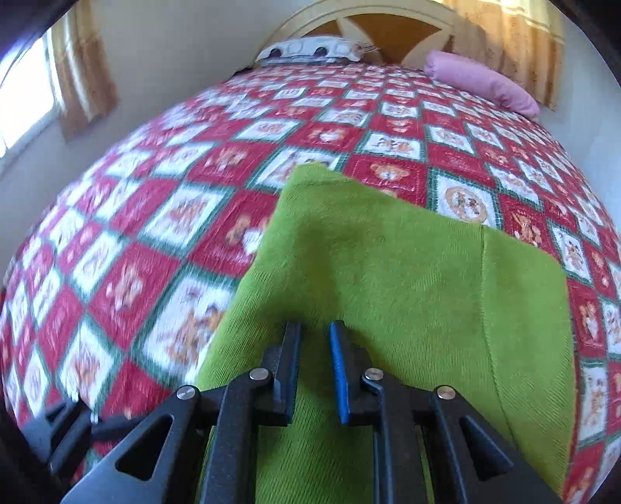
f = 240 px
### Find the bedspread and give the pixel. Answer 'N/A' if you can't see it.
x=174, y=213

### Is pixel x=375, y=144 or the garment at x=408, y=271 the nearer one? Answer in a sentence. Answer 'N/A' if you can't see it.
Weighing pixel x=375, y=144 against the garment at x=408, y=271 for camera distance, the nearer is the garment at x=408, y=271.

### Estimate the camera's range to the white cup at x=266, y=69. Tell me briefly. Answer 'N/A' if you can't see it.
N/A

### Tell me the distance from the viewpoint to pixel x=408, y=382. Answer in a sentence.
From where the picture was taken, pixel x=408, y=382 is about 10.2 cm away.

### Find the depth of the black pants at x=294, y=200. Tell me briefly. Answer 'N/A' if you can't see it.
N/A

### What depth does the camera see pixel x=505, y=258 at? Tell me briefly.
Along the camera's viewing axis, pixel x=505, y=258 is 13.2 cm out.

